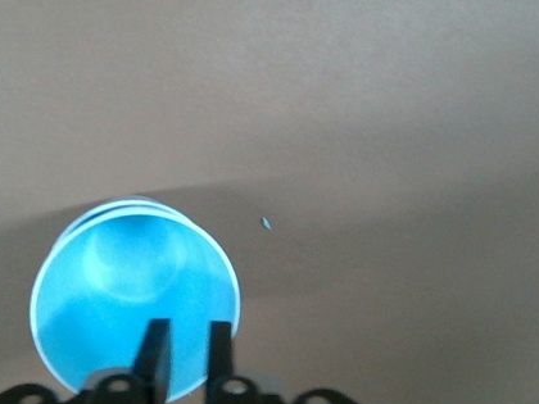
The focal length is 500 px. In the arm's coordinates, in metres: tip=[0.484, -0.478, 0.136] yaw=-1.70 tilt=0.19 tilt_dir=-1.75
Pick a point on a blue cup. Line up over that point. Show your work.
Blue cup: at (132, 263)
Where the gripper would land: (165, 274)
Offset right in the image ≈ -0.017 m
Offset up in the image ≈ 0.006 m
Image right, in the arm's axes = (cos(yaw), sin(yaw)) = (cos(-1.70), sin(-1.70)) = (-0.129, -0.992)
Image up, in the arm's axes = (-sin(yaw), cos(yaw)) = (0.992, -0.129)
Move = offset right · image right + offset up · image up = -0.017 · (-0.129, -0.992) + 0.006 · (0.992, -0.129) = (0.008, 0.016) m
Goal = tip + move = (0.484, -0.478) + (0.008, 0.016) = (0.492, -0.462) m
Distance to move = √(0.008² + 0.016²) = 0.018 m
Lined up already (within 0.02 m)? 0.018 < 0.02, so yes
